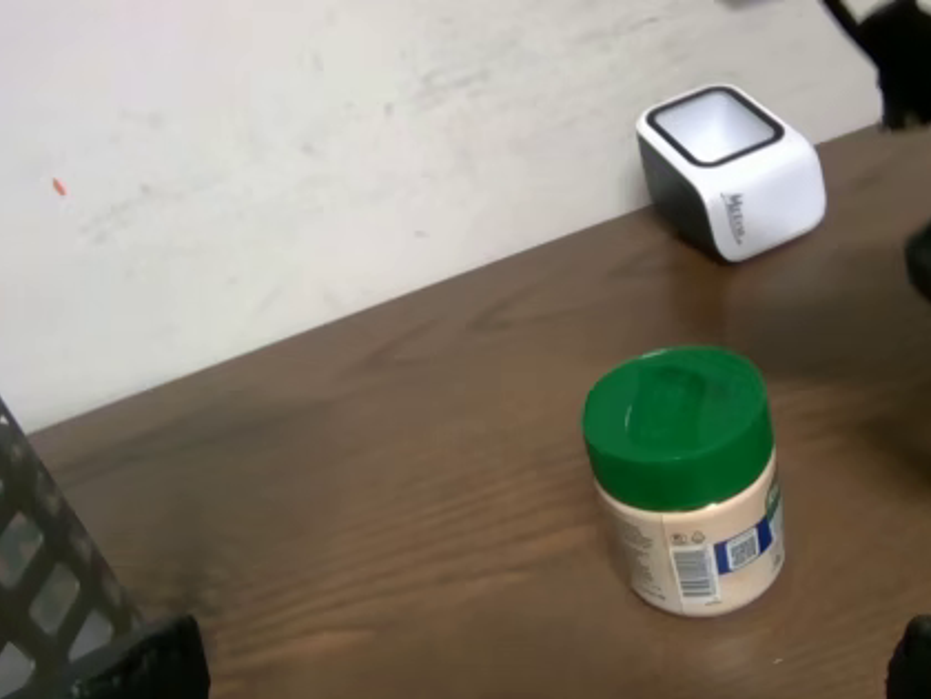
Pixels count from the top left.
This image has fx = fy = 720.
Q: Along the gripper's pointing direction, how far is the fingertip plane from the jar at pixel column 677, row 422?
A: 14.8 cm
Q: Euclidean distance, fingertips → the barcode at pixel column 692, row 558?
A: 17.1 cm
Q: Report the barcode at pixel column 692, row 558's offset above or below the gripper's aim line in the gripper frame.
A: Down by 9.1 cm
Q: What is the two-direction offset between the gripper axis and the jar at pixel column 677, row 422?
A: Right by 4.7 cm; down by 4.3 cm
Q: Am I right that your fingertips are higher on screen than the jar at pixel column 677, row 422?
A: No
